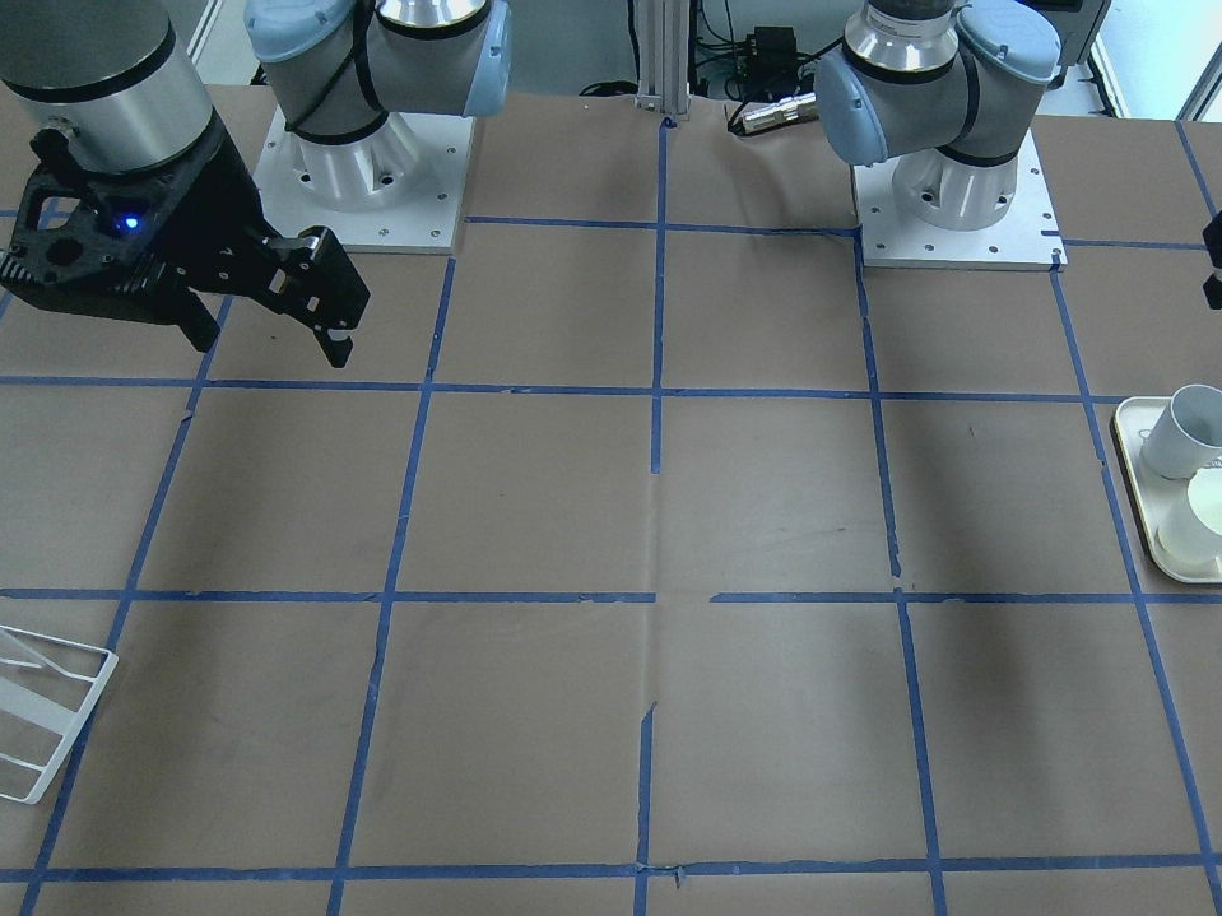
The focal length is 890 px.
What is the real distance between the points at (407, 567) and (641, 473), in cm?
24.6
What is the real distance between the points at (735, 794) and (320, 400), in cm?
59.2
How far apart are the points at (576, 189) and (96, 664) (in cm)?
72.1
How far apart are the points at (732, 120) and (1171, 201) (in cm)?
58.3
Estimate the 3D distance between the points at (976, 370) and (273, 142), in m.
0.908
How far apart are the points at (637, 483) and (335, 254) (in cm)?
44.3
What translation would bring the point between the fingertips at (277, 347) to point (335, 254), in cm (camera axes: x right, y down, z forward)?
7.2, -4.4, -7.5
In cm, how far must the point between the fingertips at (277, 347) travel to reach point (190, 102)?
19.5
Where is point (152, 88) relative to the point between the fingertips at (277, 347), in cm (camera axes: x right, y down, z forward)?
3.7, -9.2, -18.6
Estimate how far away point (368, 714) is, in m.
0.786
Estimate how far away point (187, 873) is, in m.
0.717
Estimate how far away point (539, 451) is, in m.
0.928
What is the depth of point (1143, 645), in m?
0.855
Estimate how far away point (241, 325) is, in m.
0.990
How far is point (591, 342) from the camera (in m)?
0.999
